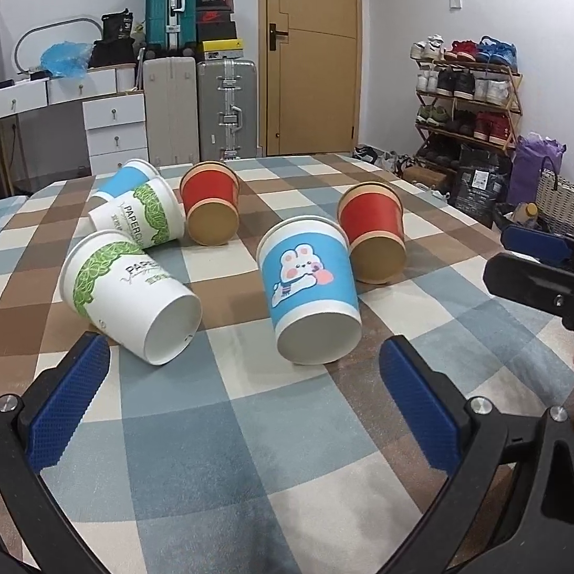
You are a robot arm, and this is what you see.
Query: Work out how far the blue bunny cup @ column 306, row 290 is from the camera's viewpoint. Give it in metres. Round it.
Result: 0.18 metres
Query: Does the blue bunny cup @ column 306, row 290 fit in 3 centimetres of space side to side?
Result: No
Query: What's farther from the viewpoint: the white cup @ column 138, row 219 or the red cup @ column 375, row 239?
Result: The white cup
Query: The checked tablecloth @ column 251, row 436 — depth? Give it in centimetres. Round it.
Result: 15 centimetres
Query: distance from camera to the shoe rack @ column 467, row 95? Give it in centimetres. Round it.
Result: 134 centimetres
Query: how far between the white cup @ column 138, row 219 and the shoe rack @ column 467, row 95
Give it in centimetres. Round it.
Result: 187 centimetres
